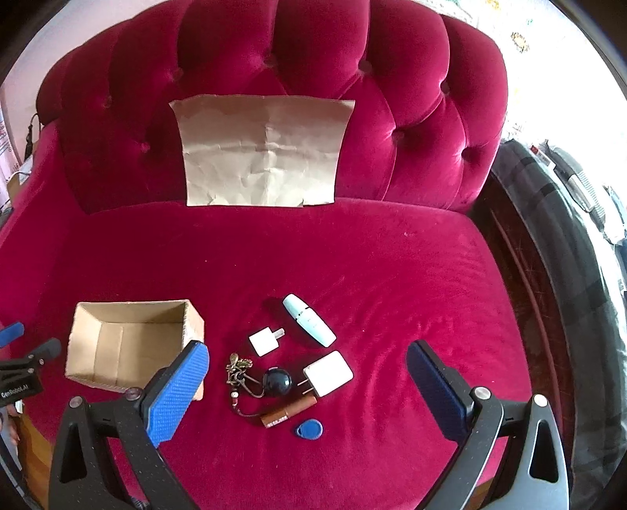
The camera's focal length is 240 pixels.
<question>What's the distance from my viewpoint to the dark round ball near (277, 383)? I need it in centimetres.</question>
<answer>26.2 centimetres</answer>
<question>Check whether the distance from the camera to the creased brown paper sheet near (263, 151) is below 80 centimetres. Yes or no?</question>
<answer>yes</answer>
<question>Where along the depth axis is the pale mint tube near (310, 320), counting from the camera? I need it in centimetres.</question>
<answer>31.6 centimetres</answer>
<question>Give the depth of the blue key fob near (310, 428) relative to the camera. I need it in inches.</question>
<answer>10.2 inches</answer>
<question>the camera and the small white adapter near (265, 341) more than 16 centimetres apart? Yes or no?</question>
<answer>yes</answer>
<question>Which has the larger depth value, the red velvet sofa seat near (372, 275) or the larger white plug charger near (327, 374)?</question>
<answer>the red velvet sofa seat</answer>
